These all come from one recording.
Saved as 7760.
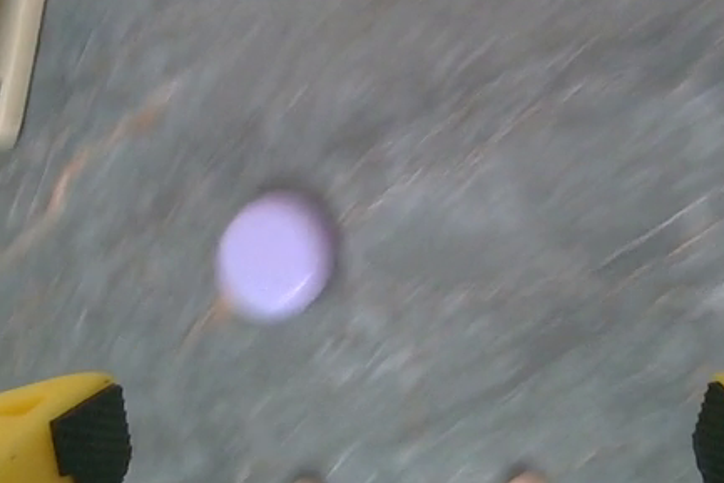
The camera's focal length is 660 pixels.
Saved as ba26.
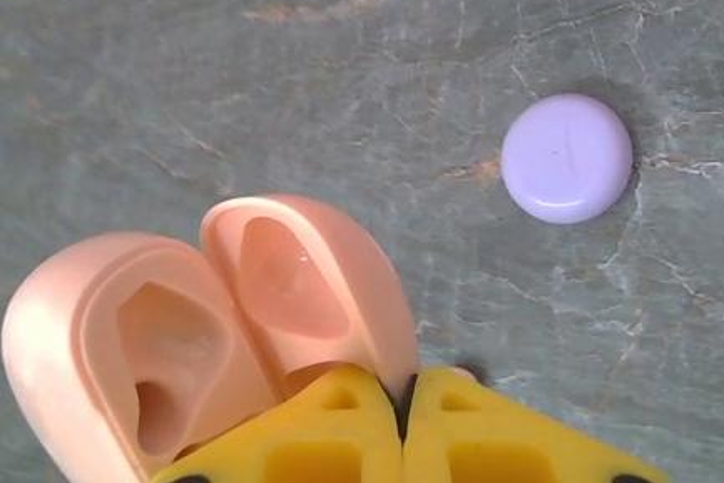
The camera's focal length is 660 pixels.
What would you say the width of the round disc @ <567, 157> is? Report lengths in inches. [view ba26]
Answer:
1.9
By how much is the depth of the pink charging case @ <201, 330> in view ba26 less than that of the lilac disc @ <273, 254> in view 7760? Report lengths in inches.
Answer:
7.1
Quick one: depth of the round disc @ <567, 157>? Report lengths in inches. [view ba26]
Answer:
9.4
